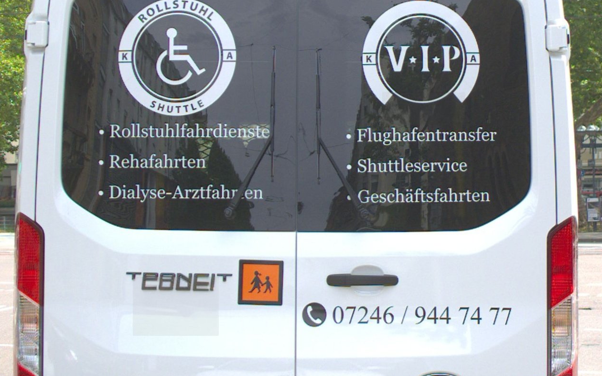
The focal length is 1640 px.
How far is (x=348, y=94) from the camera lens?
5.36 m

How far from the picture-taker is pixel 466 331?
529 centimetres

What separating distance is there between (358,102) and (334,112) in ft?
0.27

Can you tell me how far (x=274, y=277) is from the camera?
5301mm

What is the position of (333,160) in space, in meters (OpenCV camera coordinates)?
(0.11, -0.09, 5.32)

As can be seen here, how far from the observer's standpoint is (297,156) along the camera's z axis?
5304mm

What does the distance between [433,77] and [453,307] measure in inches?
30.4

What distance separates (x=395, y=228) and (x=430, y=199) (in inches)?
7.1

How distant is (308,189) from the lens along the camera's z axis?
530 centimetres

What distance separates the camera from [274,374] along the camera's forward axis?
5.24 m

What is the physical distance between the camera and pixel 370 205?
5.32 meters

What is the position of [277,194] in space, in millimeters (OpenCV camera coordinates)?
(-74, 22, 5170)

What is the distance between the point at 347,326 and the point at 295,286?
0.69 feet

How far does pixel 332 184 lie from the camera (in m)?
5.30

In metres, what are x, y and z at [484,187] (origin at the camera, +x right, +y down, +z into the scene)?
(0.61, 0.00, 5.48)

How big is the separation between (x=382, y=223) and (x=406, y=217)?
81 mm

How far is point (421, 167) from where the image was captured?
17.6 ft

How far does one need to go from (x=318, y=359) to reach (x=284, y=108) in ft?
2.68
